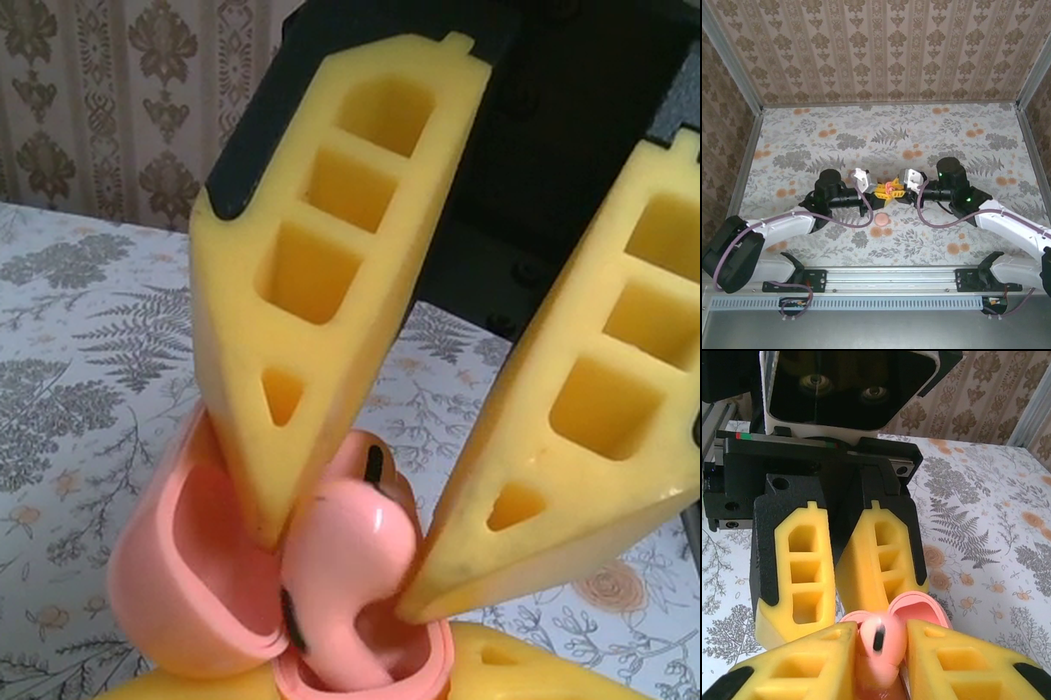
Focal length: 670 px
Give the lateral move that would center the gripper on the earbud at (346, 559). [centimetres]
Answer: 0.2cm left
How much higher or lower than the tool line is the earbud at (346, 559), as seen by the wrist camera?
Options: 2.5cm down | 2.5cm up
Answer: 2.5cm up
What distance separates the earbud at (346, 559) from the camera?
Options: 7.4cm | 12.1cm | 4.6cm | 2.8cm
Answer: 7.4cm
